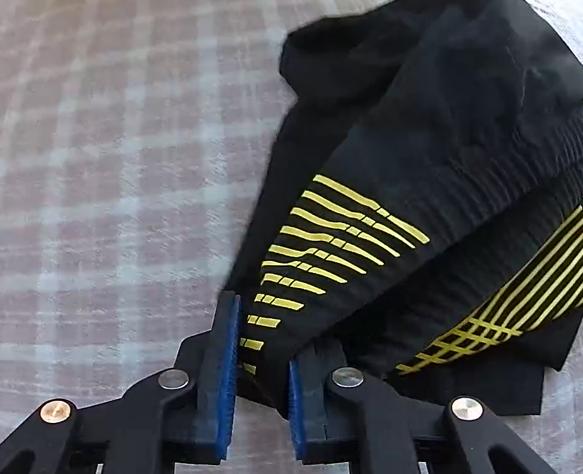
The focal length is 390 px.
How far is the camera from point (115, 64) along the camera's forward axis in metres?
0.23

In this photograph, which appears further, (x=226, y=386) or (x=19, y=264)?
(x=19, y=264)

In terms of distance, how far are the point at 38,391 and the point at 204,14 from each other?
271 mm

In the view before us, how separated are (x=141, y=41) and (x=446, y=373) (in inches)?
10.97

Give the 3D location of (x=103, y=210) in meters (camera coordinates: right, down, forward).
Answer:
(-0.102, -0.013, 0.193)

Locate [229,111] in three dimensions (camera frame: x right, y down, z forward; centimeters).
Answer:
(-3.7, -7.4, 21.9)

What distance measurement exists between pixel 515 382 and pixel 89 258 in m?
0.23

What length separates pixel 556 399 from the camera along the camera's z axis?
0.18m

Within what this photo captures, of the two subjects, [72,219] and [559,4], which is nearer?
[72,219]

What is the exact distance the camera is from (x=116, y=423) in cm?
6.3

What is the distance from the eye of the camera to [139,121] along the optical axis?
0.21 meters

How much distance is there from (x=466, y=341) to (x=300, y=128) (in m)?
0.14

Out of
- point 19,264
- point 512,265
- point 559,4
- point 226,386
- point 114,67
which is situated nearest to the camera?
point 226,386

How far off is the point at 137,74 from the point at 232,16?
0.276 ft

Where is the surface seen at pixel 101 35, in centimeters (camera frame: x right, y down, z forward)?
(-14.1, -14.9, 23.6)

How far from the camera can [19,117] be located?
208mm

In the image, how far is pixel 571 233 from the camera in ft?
0.57

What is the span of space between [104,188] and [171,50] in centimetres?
10.9

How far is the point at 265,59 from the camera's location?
0.769ft

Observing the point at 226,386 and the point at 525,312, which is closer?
the point at 226,386

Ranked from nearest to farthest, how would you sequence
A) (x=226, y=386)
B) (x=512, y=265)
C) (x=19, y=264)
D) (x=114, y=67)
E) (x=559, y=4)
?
(x=226, y=386) < (x=512, y=265) < (x=19, y=264) < (x=114, y=67) < (x=559, y=4)

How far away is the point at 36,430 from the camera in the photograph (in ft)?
0.19

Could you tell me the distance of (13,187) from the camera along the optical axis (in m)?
0.19
